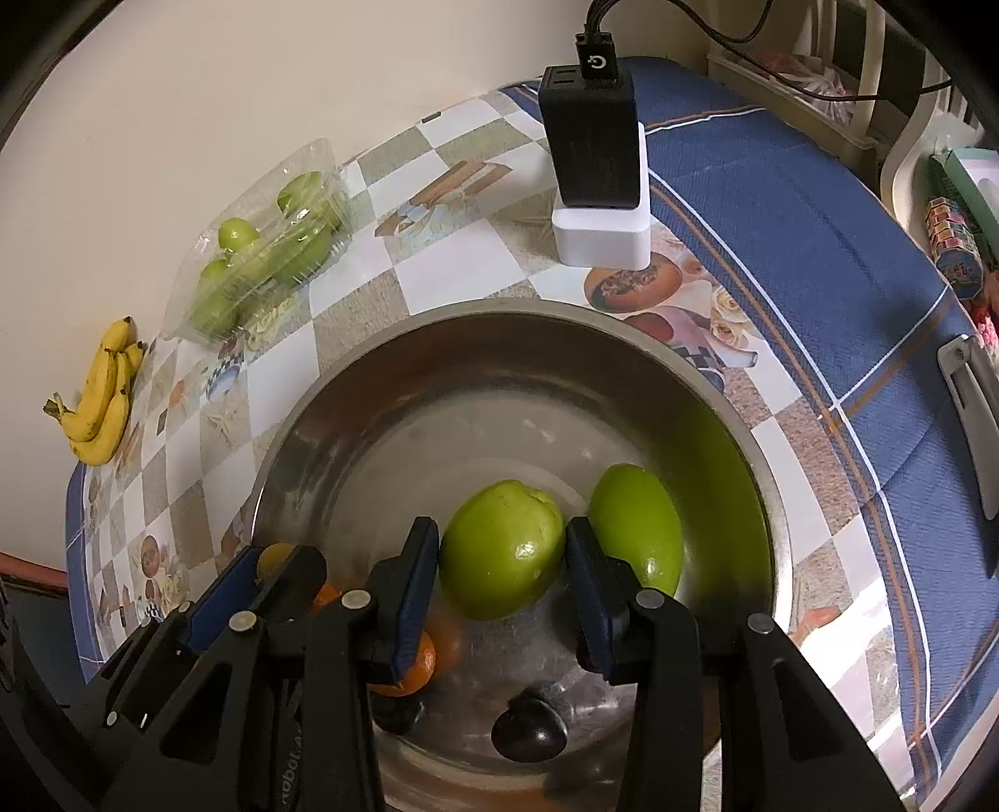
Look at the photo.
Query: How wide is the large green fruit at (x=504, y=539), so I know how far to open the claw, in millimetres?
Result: In reality, the large green fruit at (x=504, y=539) is 37 millimetres wide.
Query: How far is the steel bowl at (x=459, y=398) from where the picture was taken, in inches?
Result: The camera sees the steel bowl at (x=459, y=398) at a depth of 7.0 inches.
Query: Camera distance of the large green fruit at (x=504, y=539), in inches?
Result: The z-distance from the camera to the large green fruit at (x=504, y=539) is 4.3 inches.
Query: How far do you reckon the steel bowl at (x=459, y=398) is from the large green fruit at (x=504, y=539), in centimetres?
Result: The actual distance between the steel bowl at (x=459, y=398) and the large green fruit at (x=504, y=539) is close to 8.7 centimetres.
